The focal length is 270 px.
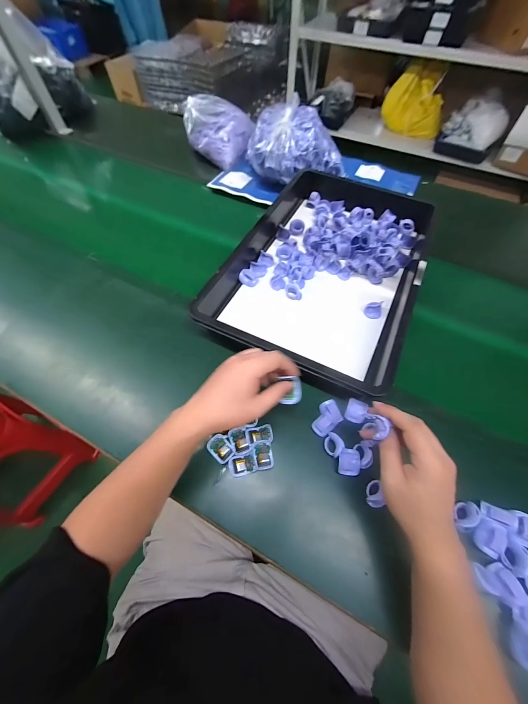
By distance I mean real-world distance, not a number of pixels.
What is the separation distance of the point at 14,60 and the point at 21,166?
0.310 metres

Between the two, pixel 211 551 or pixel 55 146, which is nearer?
pixel 211 551

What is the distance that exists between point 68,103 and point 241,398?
1368 mm

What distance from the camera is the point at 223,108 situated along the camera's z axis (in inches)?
33.58

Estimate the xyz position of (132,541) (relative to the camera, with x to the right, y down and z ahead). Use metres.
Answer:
(-0.161, 0.232, 0.330)

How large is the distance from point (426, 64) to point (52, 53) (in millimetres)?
2143

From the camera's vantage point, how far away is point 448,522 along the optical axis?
289 millimetres

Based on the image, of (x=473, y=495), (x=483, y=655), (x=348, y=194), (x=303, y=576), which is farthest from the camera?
(x=348, y=194)

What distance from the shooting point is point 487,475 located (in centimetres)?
53.5

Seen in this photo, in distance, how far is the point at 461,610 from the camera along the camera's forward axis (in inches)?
11.10

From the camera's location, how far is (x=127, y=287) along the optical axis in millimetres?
647

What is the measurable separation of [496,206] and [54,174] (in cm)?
194.9

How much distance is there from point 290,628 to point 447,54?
2.655 metres

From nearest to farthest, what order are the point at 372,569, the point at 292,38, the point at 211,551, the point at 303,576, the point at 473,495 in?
the point at 372,569
the point at 303,576
the point at 211,551
the point at 473,495
the point at 292,38

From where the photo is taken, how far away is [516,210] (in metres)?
1.229

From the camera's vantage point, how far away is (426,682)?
27.8 cm

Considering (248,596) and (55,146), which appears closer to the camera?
(248,596)

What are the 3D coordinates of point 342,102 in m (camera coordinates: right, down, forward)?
(0.564, -1.792, 1.935)

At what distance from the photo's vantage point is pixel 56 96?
3.097ft

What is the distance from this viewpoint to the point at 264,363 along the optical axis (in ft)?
1.121

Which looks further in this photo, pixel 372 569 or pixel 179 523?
pixel 179 523

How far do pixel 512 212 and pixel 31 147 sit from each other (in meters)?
2.033

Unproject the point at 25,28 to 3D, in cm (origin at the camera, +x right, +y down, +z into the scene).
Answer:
(-71.9, -97.5, 81.2)
